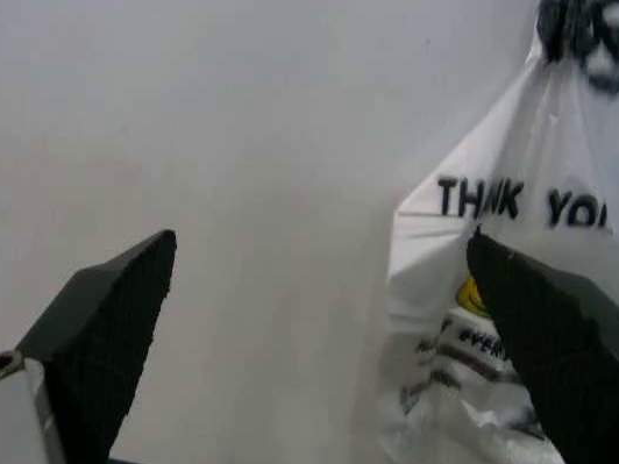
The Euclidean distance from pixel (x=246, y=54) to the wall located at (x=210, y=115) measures 0.065 metres.
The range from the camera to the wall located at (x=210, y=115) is 0.427 metres.
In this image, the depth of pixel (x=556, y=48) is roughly 0.409 metres.
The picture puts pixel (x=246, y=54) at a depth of 0.413 metres.
